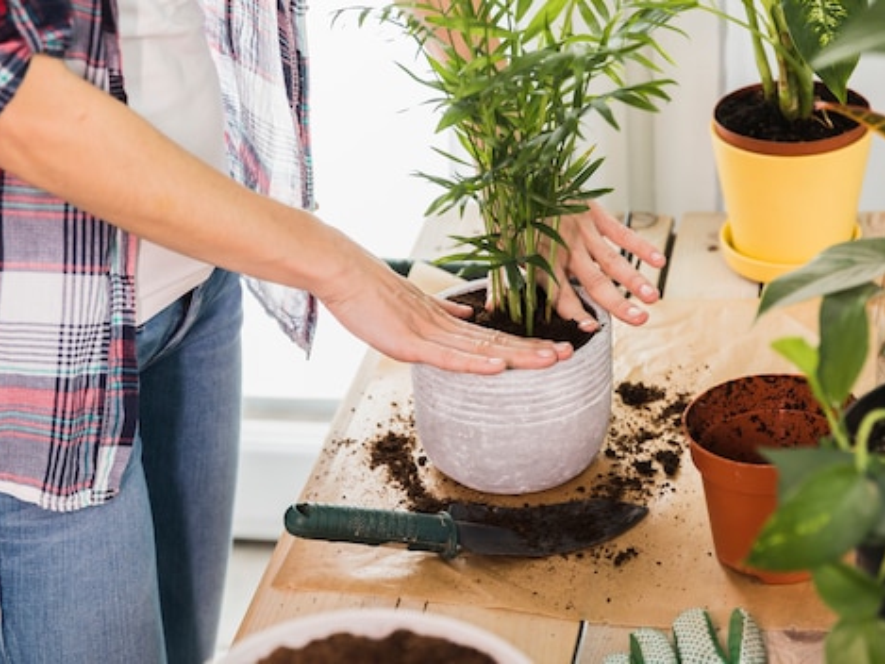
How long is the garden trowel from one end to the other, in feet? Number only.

0.9

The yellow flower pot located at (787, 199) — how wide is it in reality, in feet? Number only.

0.6

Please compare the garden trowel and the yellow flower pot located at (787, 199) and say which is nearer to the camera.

garden trowel

